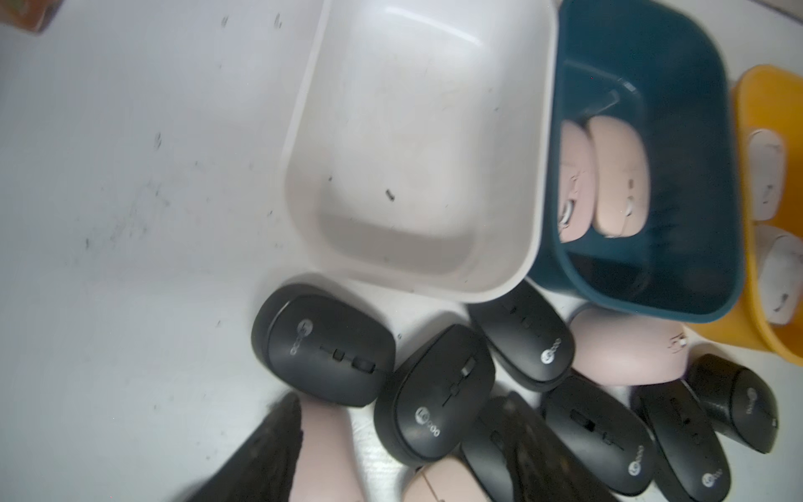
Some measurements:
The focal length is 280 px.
What lateral offset do the fingertips have to make up to be aligned with the black mouse? Report lengths in meters. Answer in JSON. Positive means right.
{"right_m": 0.024}
What is the projected distance from the fingertips to the black mouse along the approach direction? Report lengths in meters. Answer in JSON.
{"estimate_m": 0.062}
